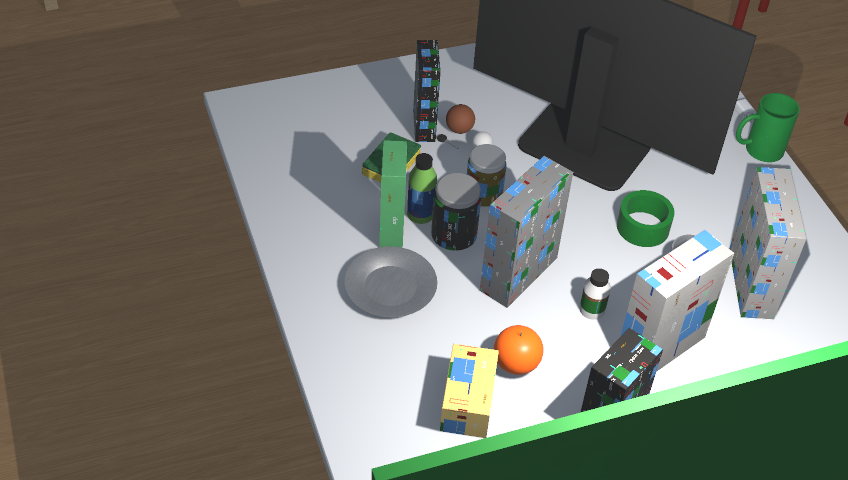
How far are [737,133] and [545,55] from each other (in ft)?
1.310

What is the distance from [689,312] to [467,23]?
1.992 m

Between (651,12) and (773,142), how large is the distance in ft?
1.377

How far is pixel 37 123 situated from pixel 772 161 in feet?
6.584

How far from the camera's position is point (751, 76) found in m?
3.688

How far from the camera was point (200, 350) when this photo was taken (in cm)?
292.5

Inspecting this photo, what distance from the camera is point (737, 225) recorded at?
7.205ft

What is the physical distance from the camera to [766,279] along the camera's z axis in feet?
6.771

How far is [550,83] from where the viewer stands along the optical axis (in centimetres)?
235.0

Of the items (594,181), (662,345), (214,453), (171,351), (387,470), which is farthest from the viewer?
(171,351)

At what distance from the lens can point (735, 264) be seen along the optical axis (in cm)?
219.4

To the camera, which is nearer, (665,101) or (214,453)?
(665,101)

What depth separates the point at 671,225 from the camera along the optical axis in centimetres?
224.2

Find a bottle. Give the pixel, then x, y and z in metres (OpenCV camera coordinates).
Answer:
(421, 189), at (-0.004, -0.088, 2.187)

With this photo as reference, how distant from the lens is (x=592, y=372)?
72.78 inches

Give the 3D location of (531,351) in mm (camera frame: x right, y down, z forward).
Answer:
(171, 177, 1989)

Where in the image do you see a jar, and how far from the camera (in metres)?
(456,211), 2.134 metres

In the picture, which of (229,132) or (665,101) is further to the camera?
(229,132)

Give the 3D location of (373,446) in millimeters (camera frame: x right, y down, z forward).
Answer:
(-78, 319, 1932)
